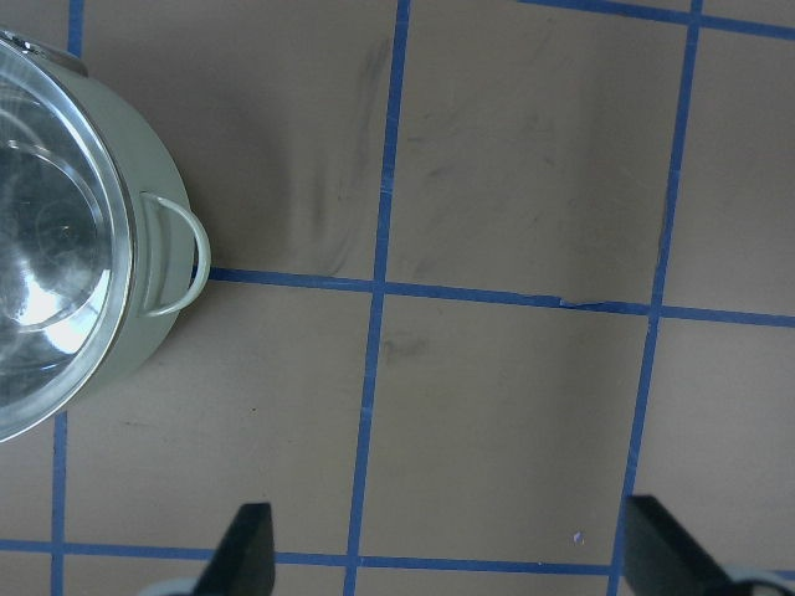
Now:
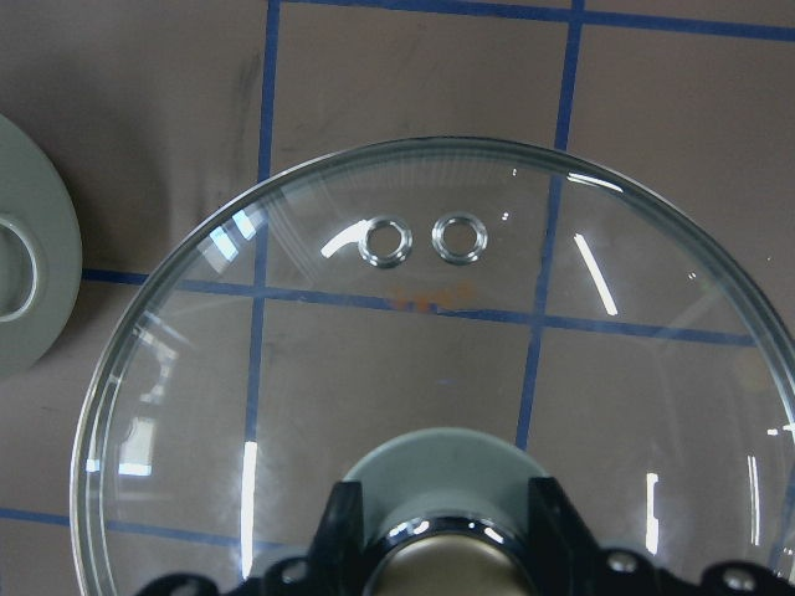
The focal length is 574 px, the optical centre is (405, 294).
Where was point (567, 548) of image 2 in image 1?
on the gripper
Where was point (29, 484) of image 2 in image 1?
[105, 513]
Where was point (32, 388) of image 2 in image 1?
[116, 401]
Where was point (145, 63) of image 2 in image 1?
[265, 45]
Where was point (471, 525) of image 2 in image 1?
out of view
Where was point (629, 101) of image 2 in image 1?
[739, 100]
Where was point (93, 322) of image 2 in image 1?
[193, 324]
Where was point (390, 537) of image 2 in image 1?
out of view
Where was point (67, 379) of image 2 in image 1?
[159, 389]
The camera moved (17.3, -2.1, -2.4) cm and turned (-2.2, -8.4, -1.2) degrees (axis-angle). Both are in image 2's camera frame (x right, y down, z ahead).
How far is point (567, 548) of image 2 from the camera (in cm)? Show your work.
Match in image 1: it moves with the camera, so can't triangulate
Depth ≈ 12.2 cm
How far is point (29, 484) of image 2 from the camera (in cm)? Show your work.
Match in image 1: (105, 513)
Lens distortion: small
Corrected for the turn = (105, 513) rotated by (2.2, 8.4, 1.2) degrees = (204, 471)
Parallax in x = 204 − 29 = 175 px
Pixels from centre = 204 − 405 = -201 px
Depth = (focal length × move right − pixels from centre × move ahead) / parallax = (574 × 17.3 − (-201) × (-2.4)) / 175 = (9930.2 − 482.4) / 175 = 9447.8 / 175 = 54.0 cm
